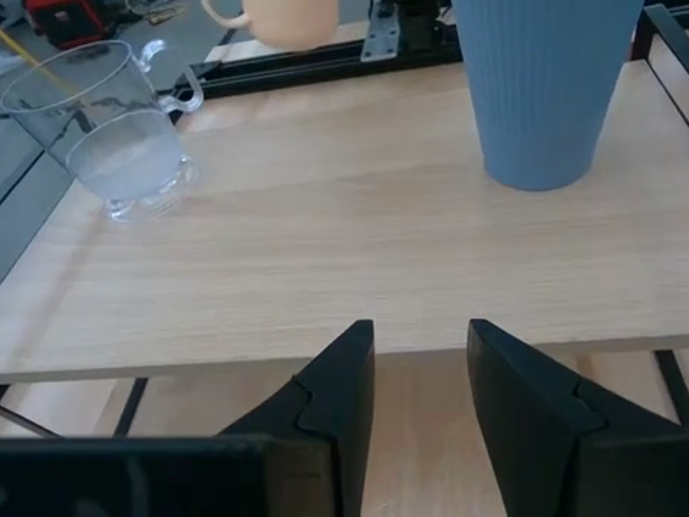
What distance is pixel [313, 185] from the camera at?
The camera is 11.1 inches from pixel [313, 185].

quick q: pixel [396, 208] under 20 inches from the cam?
yes

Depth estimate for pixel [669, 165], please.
I'd say 8.6 inches.

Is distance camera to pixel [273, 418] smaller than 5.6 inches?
yes

